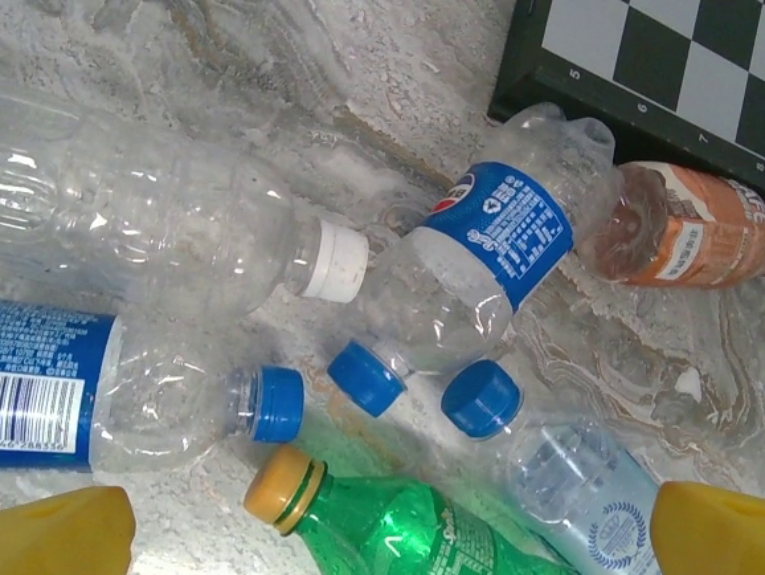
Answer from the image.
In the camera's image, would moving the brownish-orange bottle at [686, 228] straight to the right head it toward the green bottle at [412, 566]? no
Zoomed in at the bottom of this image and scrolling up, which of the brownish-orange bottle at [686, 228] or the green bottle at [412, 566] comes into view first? the green bottle
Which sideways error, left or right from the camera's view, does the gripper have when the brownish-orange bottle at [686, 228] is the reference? left
